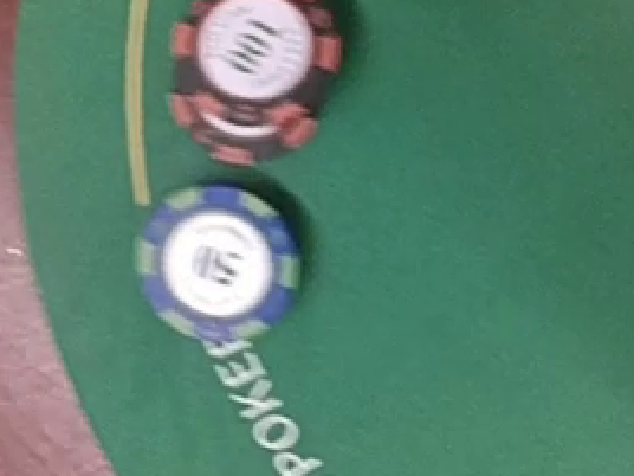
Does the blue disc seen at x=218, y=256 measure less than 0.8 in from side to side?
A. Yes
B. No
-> B
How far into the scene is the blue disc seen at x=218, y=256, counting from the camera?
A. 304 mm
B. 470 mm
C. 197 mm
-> C
